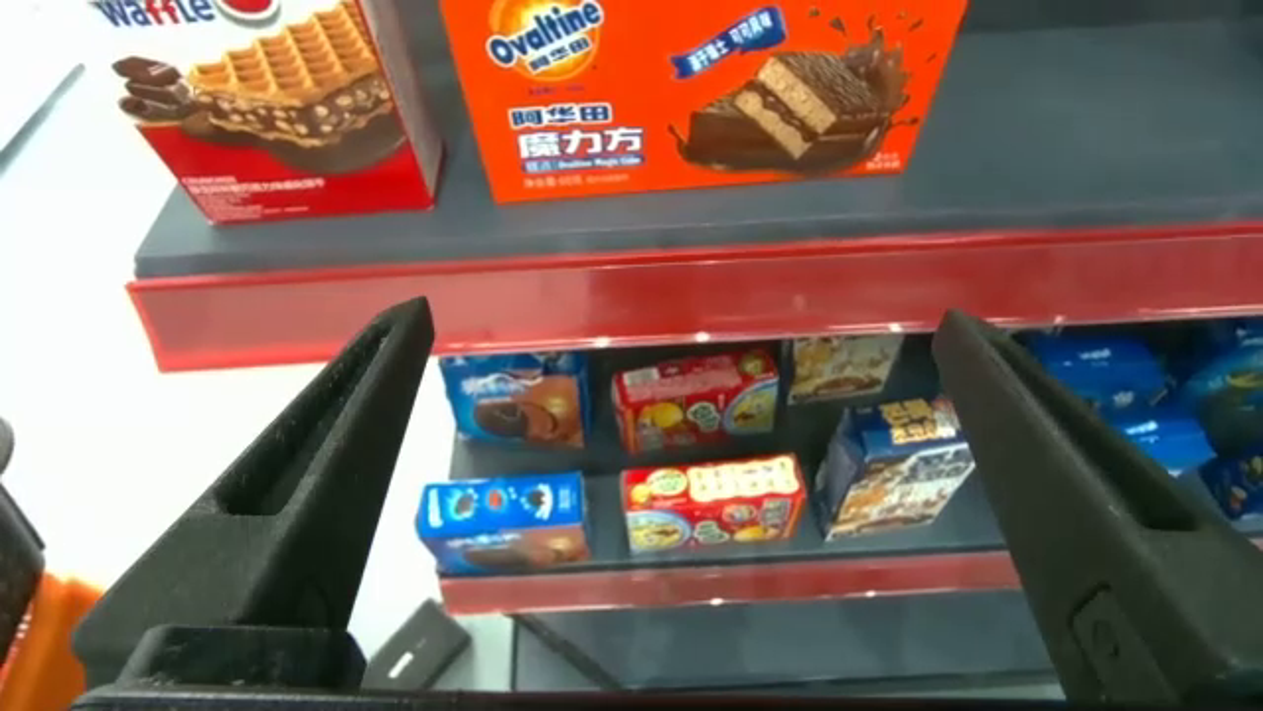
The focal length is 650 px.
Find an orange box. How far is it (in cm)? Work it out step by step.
Location: (703, 89)
Edge pixels: (466, 101), (930, 101)
Apparent size = 930 - 466 = 464 px
Real size ≈ 16.3 cm
Distance from the camera = focal length * real size / apparent size = 650 * 16.3 / 464 = 22.8 cm
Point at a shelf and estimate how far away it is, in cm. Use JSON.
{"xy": [1106, 188], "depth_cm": 24.9}
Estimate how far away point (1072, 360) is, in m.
0.536
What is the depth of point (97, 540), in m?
1.188
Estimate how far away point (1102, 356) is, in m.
0.534
